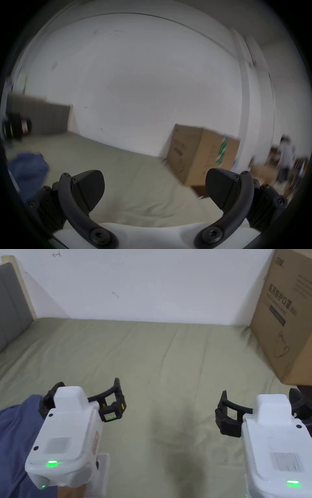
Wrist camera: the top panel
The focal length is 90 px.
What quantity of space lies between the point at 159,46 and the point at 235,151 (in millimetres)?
1703

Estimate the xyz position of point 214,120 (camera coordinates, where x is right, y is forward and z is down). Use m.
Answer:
(0.934, 1.292, -0.063)

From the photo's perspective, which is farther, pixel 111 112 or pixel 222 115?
pixel 222 115

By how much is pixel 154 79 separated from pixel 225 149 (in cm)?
113.7

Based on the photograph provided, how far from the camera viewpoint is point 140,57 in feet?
3.483

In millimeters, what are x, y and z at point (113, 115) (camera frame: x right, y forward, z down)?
(-536, 1086, -126)

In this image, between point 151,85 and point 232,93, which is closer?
point 151,85

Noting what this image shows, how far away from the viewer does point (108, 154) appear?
0.827 meters

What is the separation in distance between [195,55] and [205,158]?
1528 mm

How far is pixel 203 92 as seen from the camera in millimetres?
1216

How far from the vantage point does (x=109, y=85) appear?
1041 mm

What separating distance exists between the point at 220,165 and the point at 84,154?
4.179 ft

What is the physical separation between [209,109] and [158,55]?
1.106m

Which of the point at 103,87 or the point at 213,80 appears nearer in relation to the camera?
the point at 103,87

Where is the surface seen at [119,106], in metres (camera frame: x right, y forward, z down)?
(-0.453, 1.090, -0.235)

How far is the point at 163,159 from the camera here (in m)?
1.017

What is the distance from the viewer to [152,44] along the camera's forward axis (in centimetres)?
105.9

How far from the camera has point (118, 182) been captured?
1.566 feet

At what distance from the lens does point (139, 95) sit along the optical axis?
1.112 meters

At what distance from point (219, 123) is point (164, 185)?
134.8 cm

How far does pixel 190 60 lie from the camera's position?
3.758 feet
